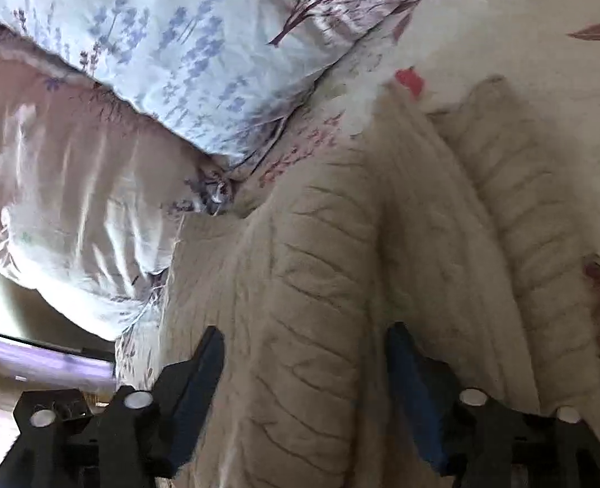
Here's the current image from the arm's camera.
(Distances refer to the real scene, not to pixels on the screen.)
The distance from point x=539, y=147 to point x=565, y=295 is 5.5cm.
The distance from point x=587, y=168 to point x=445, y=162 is 5.8cm.
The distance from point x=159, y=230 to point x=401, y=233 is 27.7cm.
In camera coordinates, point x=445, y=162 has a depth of 11.8cm.
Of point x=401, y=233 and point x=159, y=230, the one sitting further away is point x=159, y=230.
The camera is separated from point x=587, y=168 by 9.1cm.
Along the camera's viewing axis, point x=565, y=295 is 8.1cm out.
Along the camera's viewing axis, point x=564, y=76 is 10.0cm out.
